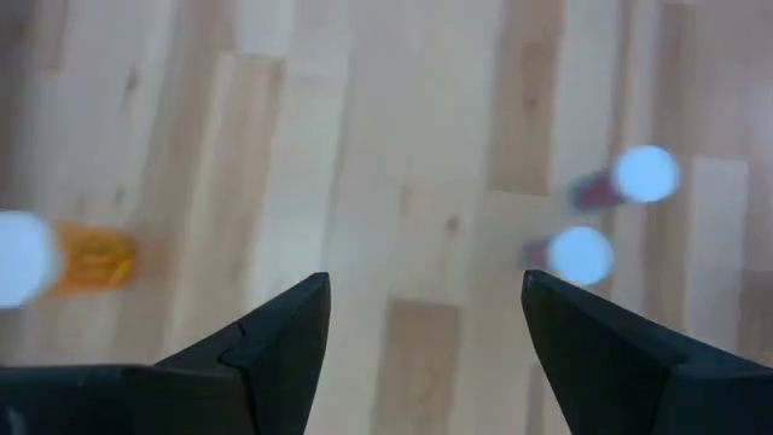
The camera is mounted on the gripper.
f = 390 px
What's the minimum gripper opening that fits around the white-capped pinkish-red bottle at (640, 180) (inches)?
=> About 0.9 inches, judging by the image.
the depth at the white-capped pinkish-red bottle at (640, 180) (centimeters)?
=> It's about 18.1 centimeters away.
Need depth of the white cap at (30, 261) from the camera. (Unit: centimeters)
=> Around 18.2 centimeters.
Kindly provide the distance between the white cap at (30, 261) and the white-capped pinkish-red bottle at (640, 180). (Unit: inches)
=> Just about 11.4 inches.
